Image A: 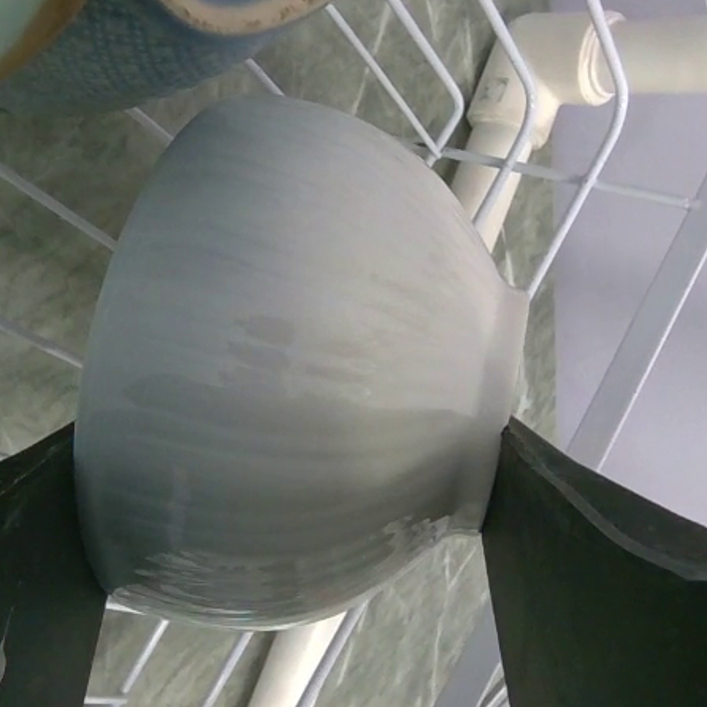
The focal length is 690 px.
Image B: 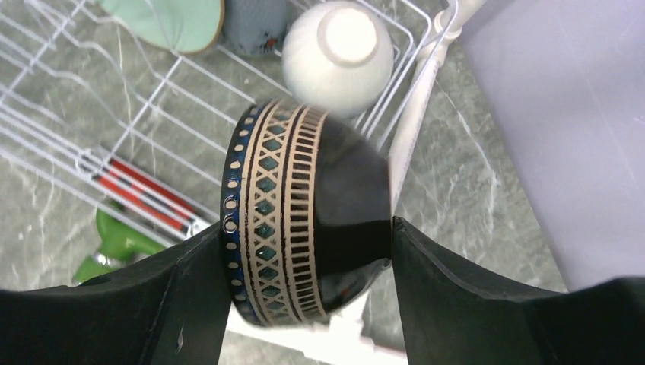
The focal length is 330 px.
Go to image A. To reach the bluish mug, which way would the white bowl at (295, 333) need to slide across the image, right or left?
left
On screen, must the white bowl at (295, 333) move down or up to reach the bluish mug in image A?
up
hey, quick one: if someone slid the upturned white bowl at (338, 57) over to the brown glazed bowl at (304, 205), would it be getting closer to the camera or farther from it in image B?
closer
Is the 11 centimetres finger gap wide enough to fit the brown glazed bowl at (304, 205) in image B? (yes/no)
yes
